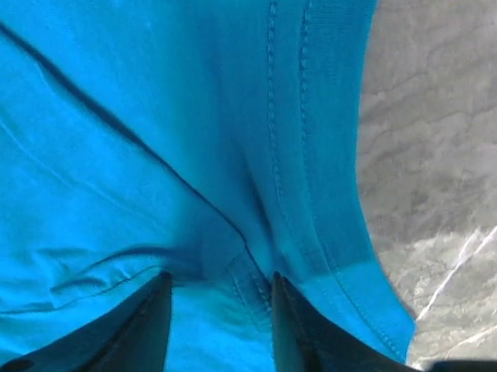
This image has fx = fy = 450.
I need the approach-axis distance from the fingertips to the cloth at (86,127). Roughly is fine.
1 cm
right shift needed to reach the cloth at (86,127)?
no
